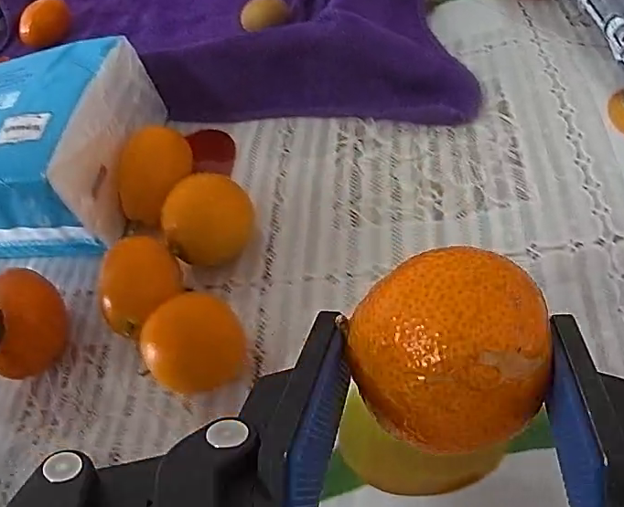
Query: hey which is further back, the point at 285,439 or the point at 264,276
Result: The point at 264,276.
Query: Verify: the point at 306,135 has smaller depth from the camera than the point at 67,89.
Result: Nope.
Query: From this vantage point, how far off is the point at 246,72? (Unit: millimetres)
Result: Approximately 244 millimeters.
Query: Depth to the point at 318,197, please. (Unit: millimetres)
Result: Approximately 221 millimeters.
